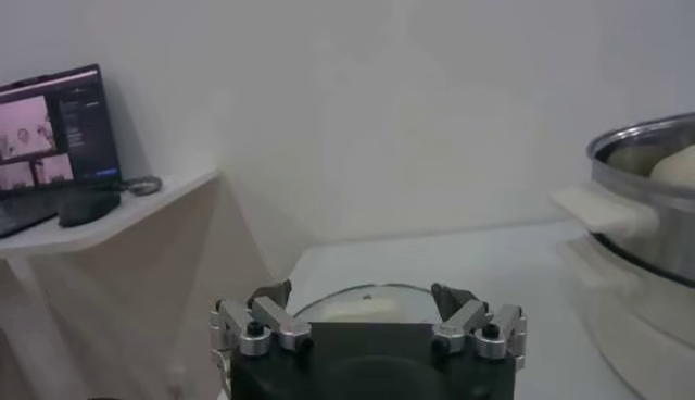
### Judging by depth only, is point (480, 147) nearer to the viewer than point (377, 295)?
no

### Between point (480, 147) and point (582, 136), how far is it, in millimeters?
~171 millimeters

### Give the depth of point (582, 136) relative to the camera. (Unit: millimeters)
~619 millimeters

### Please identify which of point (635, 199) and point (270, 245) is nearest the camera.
point (635, 199)

